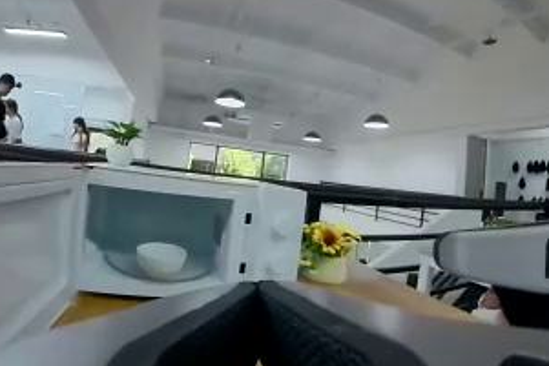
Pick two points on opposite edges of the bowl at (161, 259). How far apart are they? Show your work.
Real span ≈ 9.2 cm
Edge pixels: (137, 262), (185, 262)
Span in pixels = 185 − 137 = 48 px
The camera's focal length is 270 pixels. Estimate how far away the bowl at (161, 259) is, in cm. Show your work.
Distance from the camera = focal length × real span ÷ span in pixels = 270 × 9.2 ÷ 48 = 51.8 cm
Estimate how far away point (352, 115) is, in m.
6.356
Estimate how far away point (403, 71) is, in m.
5.380
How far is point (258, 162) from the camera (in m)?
6.103
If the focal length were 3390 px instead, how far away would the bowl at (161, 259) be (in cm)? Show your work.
Distance from the camera = focal length × real span ÷ span in pixels = 3390 × 9.2 ÷ 48 = 649.7 cm
